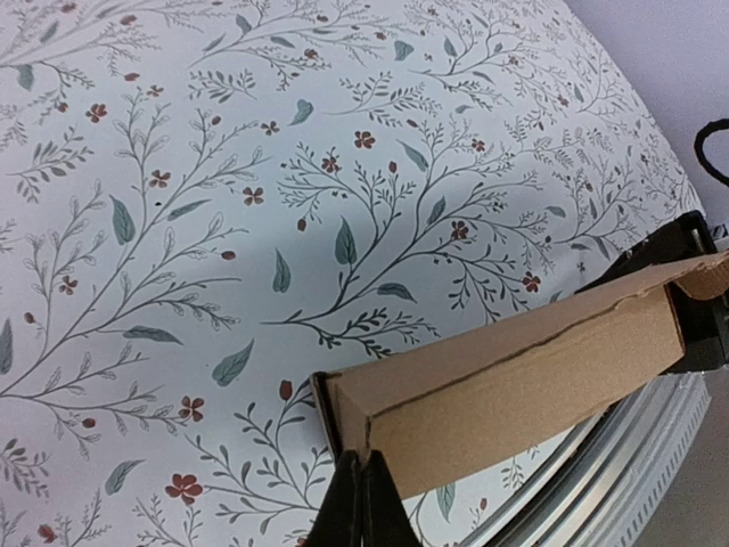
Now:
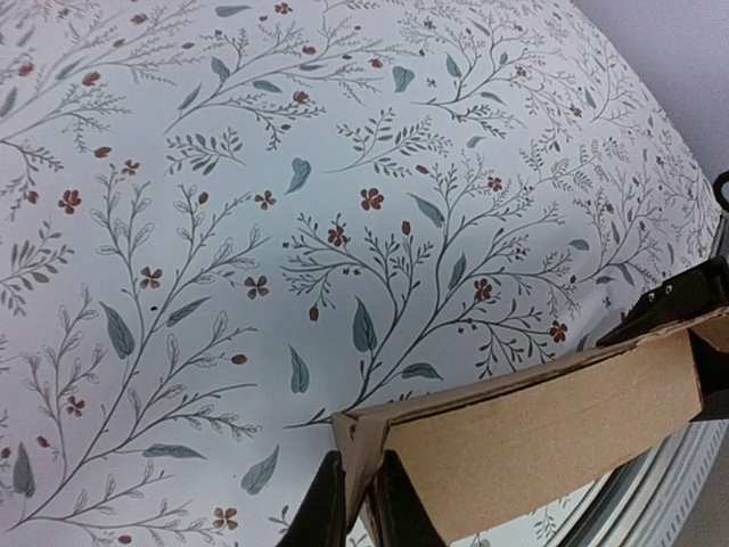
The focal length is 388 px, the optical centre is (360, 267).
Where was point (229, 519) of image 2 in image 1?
[195, 409]
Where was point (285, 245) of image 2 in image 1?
[283, 165]
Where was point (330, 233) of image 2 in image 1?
[324, 161]
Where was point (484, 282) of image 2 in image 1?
[461, 224]
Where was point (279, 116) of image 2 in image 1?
[290, 66]
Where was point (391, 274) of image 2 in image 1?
[375, 202]
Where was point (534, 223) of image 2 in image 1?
[513, 184]
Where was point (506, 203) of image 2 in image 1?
[487, 163]
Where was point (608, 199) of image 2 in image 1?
[588, 179]
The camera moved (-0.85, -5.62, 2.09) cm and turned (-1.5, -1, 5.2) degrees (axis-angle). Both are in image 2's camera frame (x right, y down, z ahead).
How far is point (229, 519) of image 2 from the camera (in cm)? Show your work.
Same point in image 1: (195, 409)
Lens distortion: too large to triangulate
Estimated depth ≈ 17.2 cm
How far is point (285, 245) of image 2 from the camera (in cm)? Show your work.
Same point in image 1: (283, 165)
Lens distortion: small
Corrected for the turn = (283, 165) rotated by (1.5, 1, -5.2) degrees = (280, 162)
Disparity in y = 162 − 245 = -83 px
Pixels from centre = 162 − 267 = -105 px
Depth = (focal length × move down − pixels from centre × move ahead) / disparity = (388 × (-5.62) − (-105) × 2.09) / (-83) = (-2180.56 − (-219.45)) / (-83) = -1961.11 / (-83) = 23.6 cm
